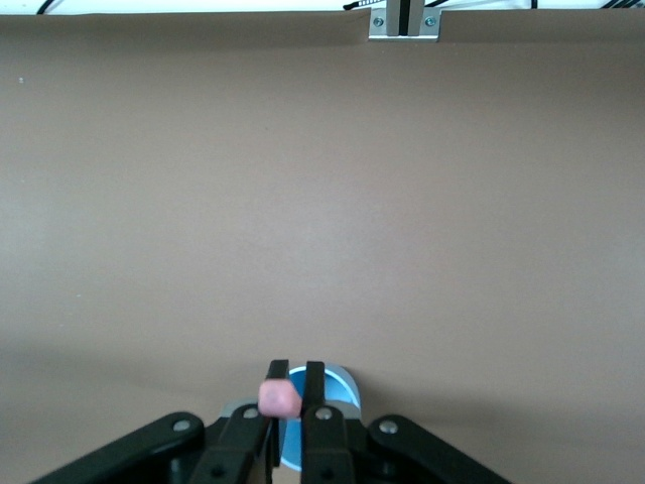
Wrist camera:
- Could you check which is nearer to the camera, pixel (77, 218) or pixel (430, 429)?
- pixel (430, 429)
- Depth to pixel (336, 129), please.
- Somewhere near 44.3 cm.
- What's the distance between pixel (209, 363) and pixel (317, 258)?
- Around 16.4 cm, point to point.
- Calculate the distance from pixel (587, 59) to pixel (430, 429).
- They're about 41.9 cm apart.
